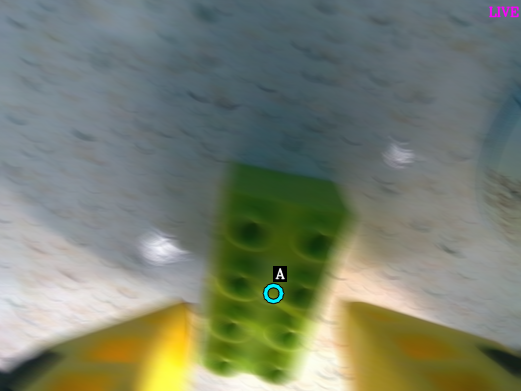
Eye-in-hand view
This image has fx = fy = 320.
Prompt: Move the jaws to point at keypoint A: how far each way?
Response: right 0.002 m, up 0.011 m

